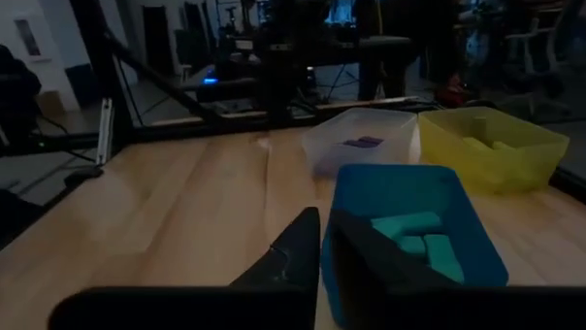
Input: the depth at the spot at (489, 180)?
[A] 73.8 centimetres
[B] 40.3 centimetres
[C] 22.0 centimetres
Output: B
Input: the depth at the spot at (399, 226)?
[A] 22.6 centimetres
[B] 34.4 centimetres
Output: B
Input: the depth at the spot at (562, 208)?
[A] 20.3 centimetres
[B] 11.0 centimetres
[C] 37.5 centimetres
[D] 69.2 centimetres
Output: C
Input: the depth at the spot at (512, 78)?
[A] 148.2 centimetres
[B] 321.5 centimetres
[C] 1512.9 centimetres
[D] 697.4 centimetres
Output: B
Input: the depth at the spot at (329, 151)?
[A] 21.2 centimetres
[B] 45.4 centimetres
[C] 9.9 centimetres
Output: B
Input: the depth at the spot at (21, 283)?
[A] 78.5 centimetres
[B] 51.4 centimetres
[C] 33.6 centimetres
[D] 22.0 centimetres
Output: C
